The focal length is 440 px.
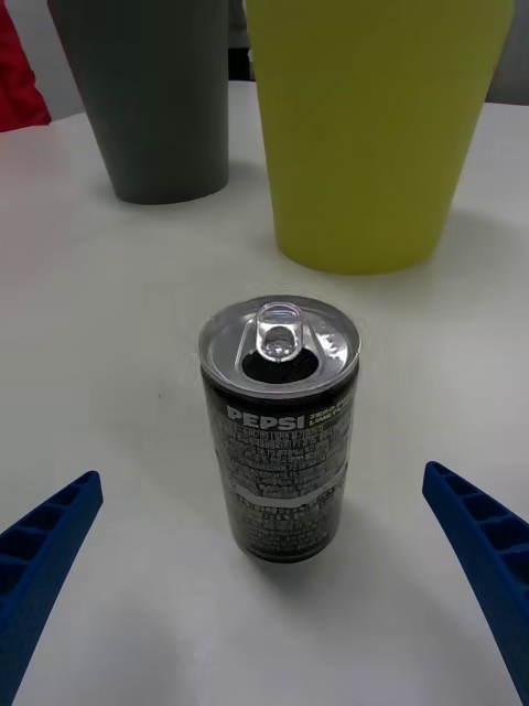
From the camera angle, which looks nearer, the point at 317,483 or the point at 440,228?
the point at 317,483

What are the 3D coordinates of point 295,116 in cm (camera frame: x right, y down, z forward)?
(2.6, -17.1, 30.7)

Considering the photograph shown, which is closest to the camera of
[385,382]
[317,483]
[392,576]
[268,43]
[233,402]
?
[233,402]

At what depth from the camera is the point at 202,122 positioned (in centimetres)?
49.5

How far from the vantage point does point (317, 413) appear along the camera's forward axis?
0.127 m

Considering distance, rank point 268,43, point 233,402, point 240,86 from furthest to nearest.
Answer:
point 240,86
point 268,43
point 233,402

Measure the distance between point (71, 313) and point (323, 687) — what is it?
0.299 metres

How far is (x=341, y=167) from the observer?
12.40 inches

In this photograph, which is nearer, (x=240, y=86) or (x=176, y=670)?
(x=176, y=670)

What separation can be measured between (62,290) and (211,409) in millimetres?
289

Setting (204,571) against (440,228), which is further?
(440,228)

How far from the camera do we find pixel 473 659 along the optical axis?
0.151 m

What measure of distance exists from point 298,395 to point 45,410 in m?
0.193

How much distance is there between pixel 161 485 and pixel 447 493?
0.136 metres

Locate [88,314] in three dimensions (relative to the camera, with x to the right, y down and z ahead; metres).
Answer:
(-0.135, -0.033, 0.340)

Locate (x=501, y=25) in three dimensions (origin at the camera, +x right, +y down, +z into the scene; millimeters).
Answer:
(151, -206, 268)

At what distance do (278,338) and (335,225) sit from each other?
238 millimetres

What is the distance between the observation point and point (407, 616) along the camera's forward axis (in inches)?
6.40

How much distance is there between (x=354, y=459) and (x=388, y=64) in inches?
9.34

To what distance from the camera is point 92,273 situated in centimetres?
39.8

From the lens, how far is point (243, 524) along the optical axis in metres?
0.172

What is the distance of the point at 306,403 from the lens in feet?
0.405

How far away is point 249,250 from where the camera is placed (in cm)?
42.3
